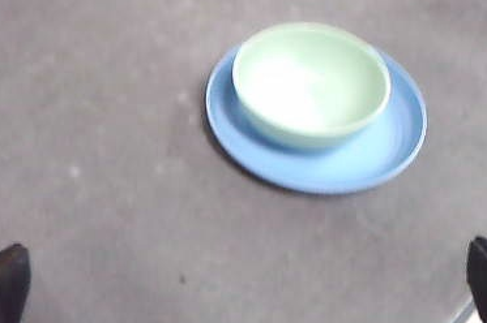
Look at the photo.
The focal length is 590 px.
At which pixel can you see the plate, and how far away, in cm?
=> (346, 168), 51.0 centimeters
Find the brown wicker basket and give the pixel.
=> No brown wicker basket in view.
